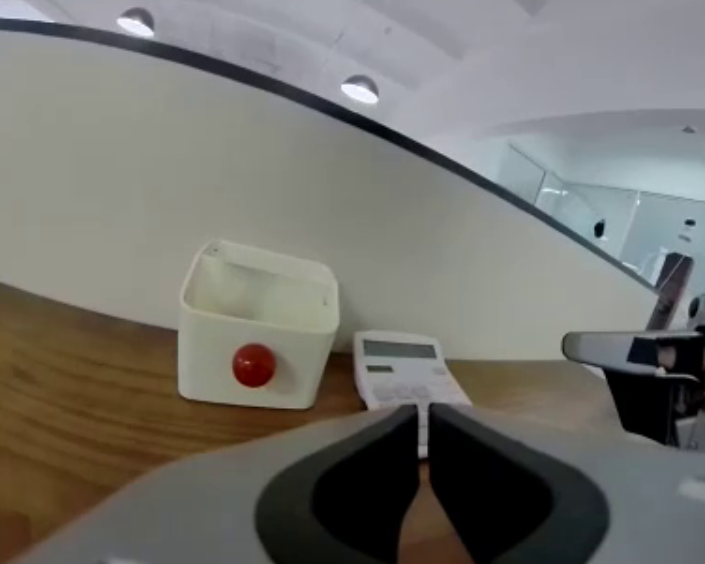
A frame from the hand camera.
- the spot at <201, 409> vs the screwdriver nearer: Not in frame.
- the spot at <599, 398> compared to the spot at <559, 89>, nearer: The spot at <599, 398>.
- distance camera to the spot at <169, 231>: 26.6 cm.
